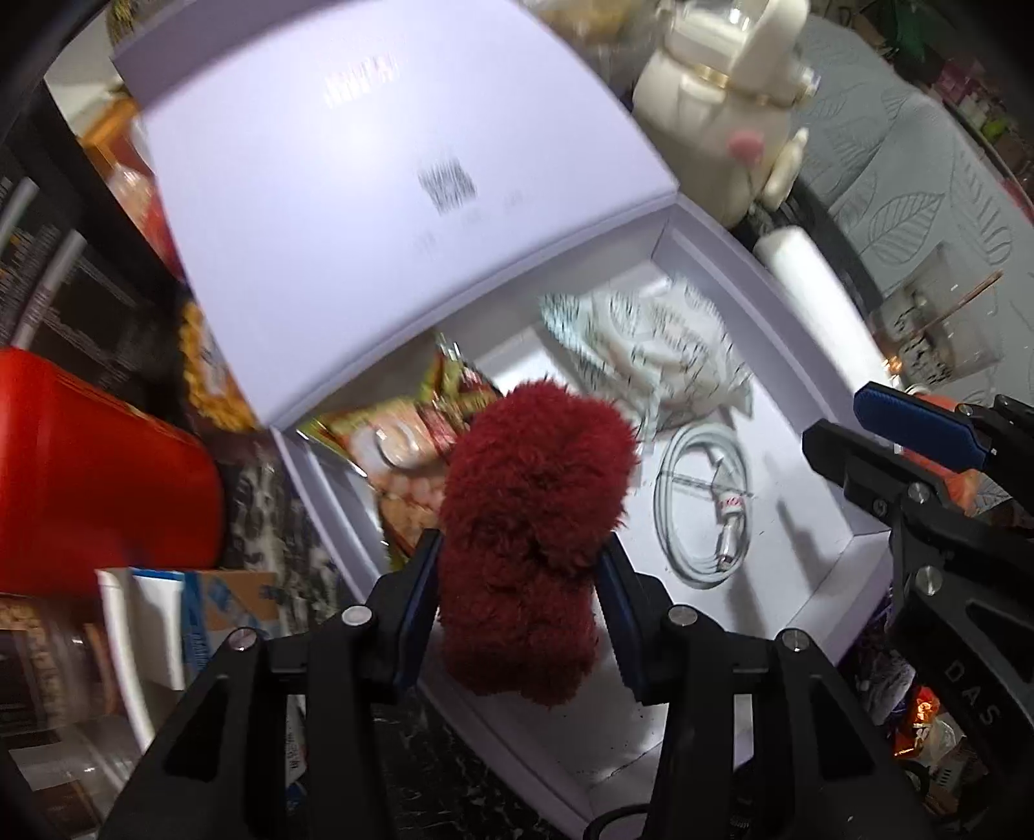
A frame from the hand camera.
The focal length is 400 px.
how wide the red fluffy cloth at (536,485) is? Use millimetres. I'd estimate 42 millimetres.
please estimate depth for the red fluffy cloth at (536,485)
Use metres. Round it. Maybe 0.10 metres.
